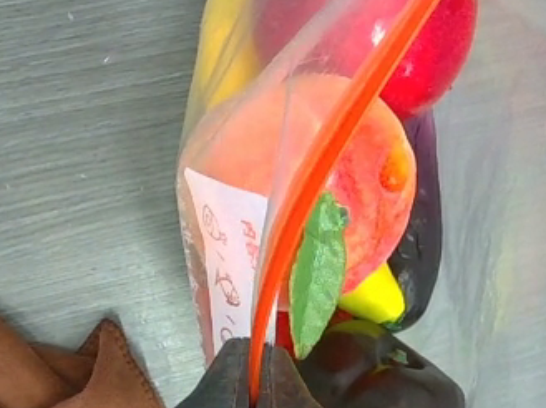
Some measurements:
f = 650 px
Input: how much further is the spot at pixel x=521, y=138 than the spot at pixel x=138, y=135 from the cam
Use millimeters. Reply in plain English.
Output: 55 mm, approximately.
Input: Determine the distance from the spot at pixel x=24, y=242 to the spot at pixel x=540, y=20. Use millimeters. Reply in plain English.
Output: It's about 302 mm.
Input: distance camera the spot at pixel x=24, y=242
Use millimeters. Reply in plain English.
Output: It's about 320 mm away.
Input: Using depth, how far is the spot at pixel x=521, y=138 from the spot at pixel x=384, y=375, in millimeters? Reply in plain English.
Output: That's roughly 218 mm.
